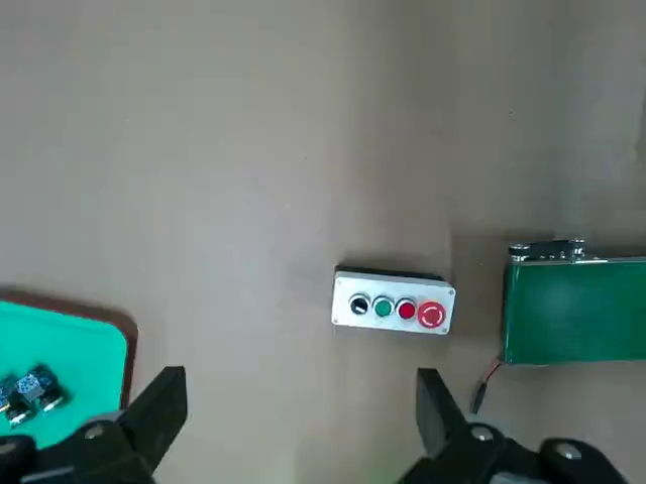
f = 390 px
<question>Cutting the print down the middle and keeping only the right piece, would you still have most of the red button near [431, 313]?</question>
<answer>yes</answer>
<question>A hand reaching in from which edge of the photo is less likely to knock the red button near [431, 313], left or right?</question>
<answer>left</answer>
